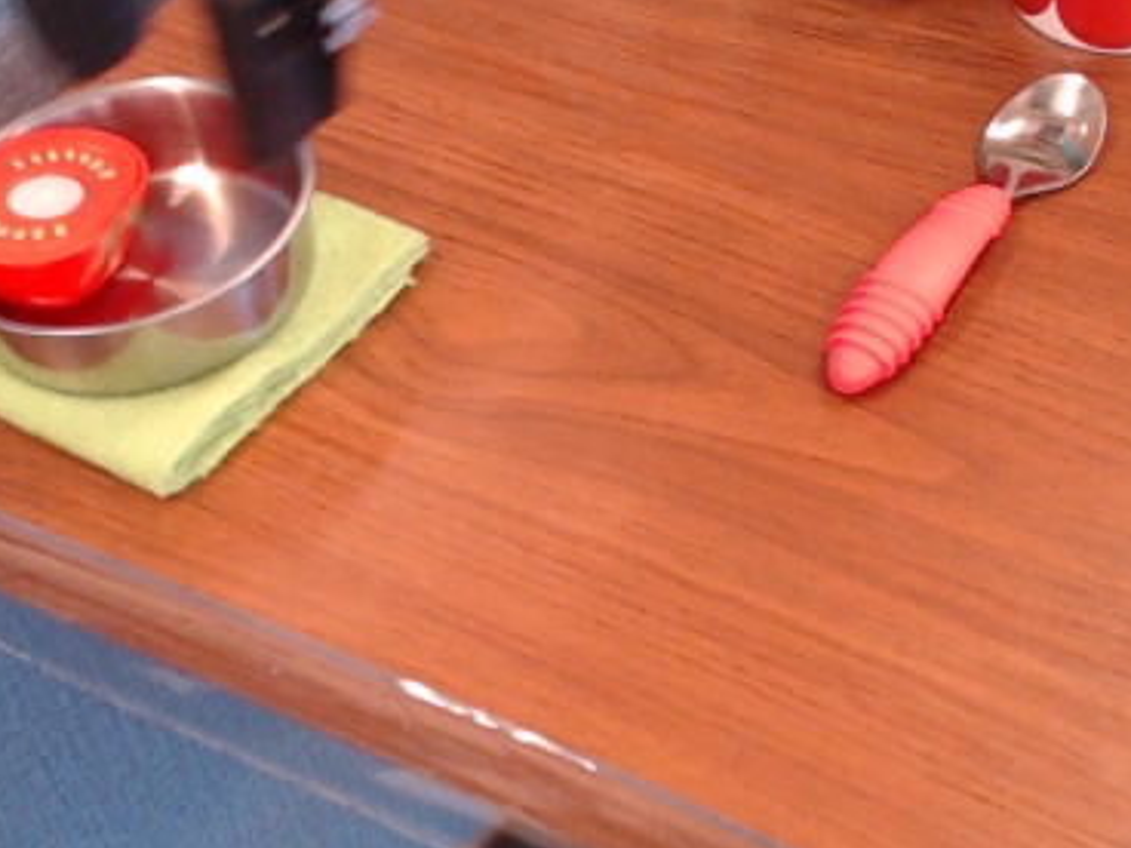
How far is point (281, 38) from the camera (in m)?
0.360
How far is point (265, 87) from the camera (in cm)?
36.7
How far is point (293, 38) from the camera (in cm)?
36.3
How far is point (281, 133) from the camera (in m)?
0.380
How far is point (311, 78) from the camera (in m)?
0.388
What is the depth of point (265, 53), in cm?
36.0
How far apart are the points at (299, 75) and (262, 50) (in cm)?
2.5
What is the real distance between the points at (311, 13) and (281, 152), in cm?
3.7
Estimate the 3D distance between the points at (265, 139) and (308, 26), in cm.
3.1
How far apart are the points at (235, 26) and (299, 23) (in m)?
0.012
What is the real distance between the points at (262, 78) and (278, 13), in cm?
1.5
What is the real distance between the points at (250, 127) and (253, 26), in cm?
3.2
